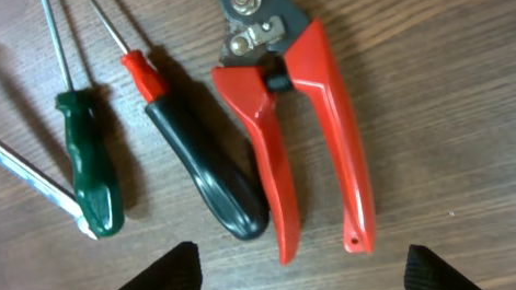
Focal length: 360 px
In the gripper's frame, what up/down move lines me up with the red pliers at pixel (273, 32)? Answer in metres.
Up 0.048 m
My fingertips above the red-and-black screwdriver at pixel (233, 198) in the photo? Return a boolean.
False
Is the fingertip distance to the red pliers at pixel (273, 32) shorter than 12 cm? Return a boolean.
True
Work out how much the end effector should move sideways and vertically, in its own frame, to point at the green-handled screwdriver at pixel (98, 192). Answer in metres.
Left 0.099 m; down 0.026 m
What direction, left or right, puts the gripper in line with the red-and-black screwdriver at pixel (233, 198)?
Left
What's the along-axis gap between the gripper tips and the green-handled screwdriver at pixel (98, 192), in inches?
Approx. 2.7 in
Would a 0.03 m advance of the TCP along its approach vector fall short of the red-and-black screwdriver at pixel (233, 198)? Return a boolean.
True
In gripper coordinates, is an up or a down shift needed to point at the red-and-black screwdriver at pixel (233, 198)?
Down
